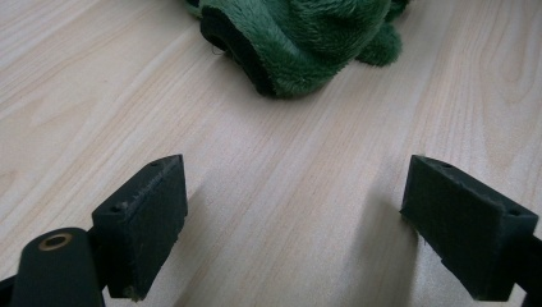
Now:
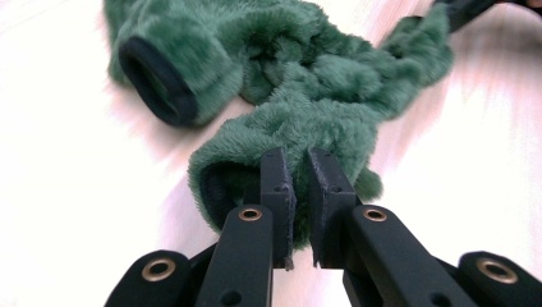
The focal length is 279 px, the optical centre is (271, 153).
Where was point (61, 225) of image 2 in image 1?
[65, 101]
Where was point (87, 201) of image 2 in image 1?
[92, 79]
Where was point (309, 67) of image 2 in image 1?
out of view
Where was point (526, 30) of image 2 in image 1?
out of view
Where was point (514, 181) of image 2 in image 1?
out of view
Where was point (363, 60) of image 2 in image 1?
out of view
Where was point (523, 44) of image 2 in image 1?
out of view
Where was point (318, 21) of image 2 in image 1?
out of view
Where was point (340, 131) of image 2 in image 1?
out of view
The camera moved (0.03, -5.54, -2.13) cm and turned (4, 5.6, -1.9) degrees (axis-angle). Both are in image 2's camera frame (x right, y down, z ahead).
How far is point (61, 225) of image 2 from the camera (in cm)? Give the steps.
Same point in image 1: (65, 101)
Lens distortion: small
Without the rotation = (65, 101) rotated by (-4, -5.6, 1.9) degrees = (24, 110)
Shift in y = 110 − 225 = -115 px
Pixels from centre = 110 − 153 = -43 px
Depth = (focal length × move down − pixels from centre × move ahead) ÷ shift = (279 × (-5.54) − (-43) × (-2.13)) ÷ (-115) = (-1545.66 − 91.59) ÷ (-115) = -1637.25 ÷ (-115) = 14.2 cm
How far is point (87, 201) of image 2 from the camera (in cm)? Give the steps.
Same point in image 1: (92, 79)
Lens distortion: small
Without the rotation = (92, 79) rotated by (-4, -5.6, 1.9) degrees = (57, 88)
Shift in y = 88 − 201 = -113 px
Pixels from centre = 88 − 153 = -65 px
Depth = (focal length × move down − pixels from centre × move ahead) ÷ shift = (279 × (-5.54) − (-65) × (-2.13)) ÷ (-113) = (-1545.66 − 138.45) ÷ (-113) = -1684.11 ÷ (-113) = 14.9 cm
